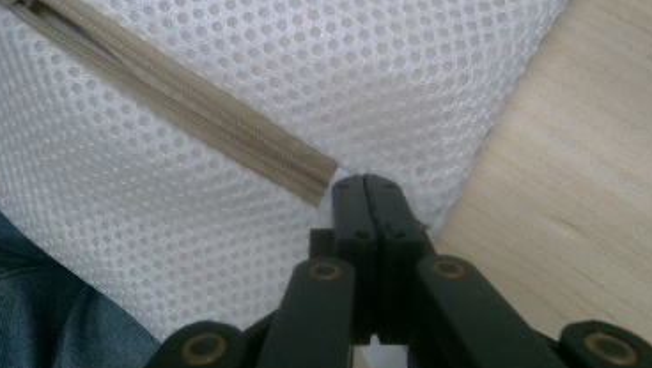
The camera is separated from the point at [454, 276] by 0.06 metres.
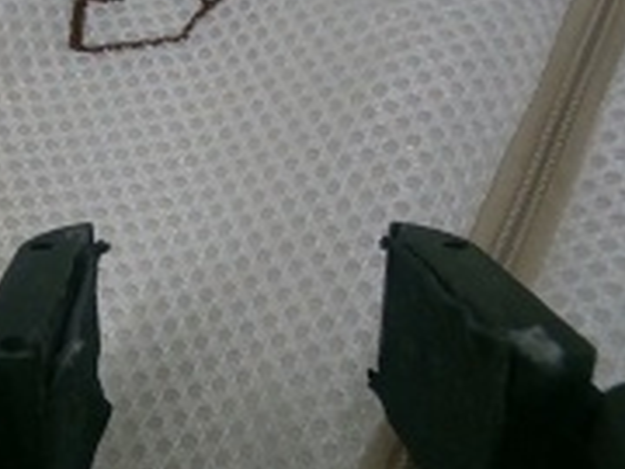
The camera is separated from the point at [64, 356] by 0.08 metres.
